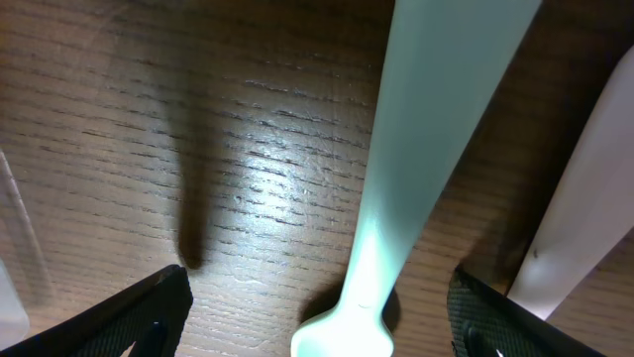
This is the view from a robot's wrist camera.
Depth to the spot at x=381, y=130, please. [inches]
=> The depth is 2.6 inches.
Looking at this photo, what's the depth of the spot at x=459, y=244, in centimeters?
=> Around 8.6 centimeters.
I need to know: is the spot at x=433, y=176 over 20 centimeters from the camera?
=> no
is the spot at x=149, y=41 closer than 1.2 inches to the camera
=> no
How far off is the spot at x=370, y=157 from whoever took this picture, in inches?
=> About 2.7 inches.
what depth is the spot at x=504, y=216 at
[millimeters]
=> Close to 80 millimeters.
